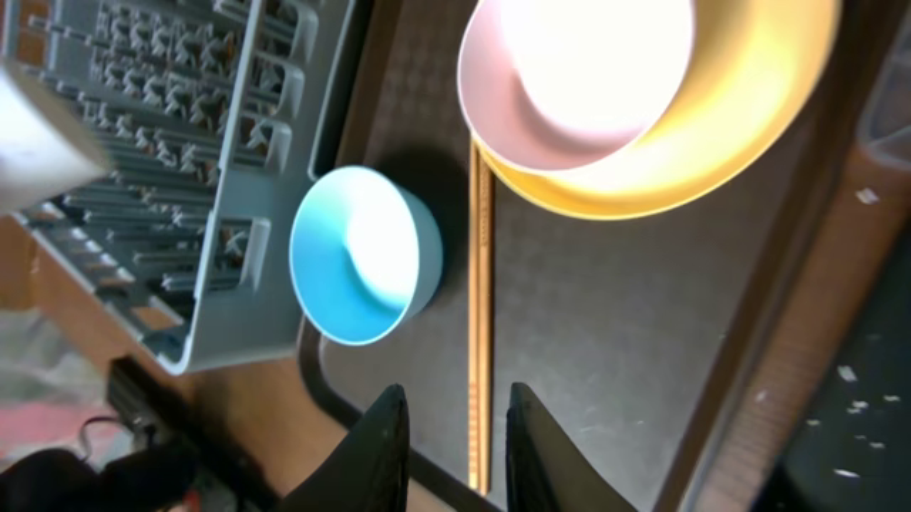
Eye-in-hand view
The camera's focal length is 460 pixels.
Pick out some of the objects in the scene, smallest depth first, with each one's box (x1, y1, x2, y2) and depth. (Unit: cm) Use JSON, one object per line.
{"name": "yellow bowl", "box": [478, 0, 840, 220], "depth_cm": 22.3}
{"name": "brown tray", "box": [299, 0, 881, 509], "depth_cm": 25.9}
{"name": "pink bowl", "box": [457, 0, 695, 175], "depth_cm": 27.8}
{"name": "wooden chopstick", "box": [468, 144, 493, 495], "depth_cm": 31.0}
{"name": "blue cup", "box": [289, 166, 443, 346], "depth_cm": 36.3}
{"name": "gray dish rack", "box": [3, 0, 370, 374], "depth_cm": 45.4}

